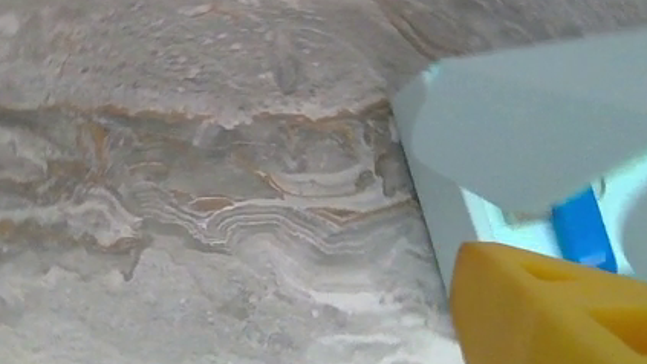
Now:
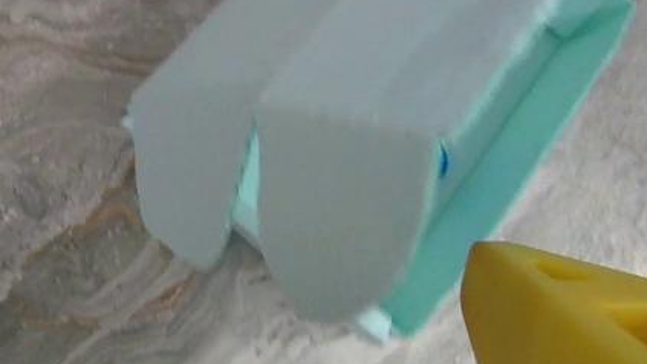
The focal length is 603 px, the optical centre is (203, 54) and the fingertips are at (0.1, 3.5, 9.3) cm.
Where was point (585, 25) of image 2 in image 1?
out of view
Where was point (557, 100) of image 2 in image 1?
out of view
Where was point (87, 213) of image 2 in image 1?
[321, 115]
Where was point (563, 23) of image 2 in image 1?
out of view
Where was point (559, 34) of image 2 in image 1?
out of view
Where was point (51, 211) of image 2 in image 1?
[296, 95]
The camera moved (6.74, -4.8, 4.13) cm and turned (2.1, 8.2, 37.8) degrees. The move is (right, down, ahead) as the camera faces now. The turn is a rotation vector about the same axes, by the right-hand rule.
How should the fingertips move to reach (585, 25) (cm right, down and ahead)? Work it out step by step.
Same point in image 1: out of view, so can't triangulate
Depth ≈ 22.6 cm
Right of the camera ≈ 14.5 cm
Down from the camera ≈ -1.1 cm
Offset = (right, down, depth) - fingertips = (14.5, -1.1, 22.6) - (0.1, 3.5, 9.3) = (14.4, -4.6, 13.3) cm
Between the fingers? no
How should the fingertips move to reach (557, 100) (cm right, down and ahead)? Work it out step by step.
Same point in image 1: out of view, so can't triangulate
Depth ≈ 21.5 cm
Right of the camera ≈ 12.8 cm
Down from the camera ≈ 1.7 cm
Offset = (right, down, depth) - fingertips = (12.8, 1.7, 21.5) - (0.1, 3.5, 9.3) = (12.7, -1.8, 12.2) cm
Between the fingers? no
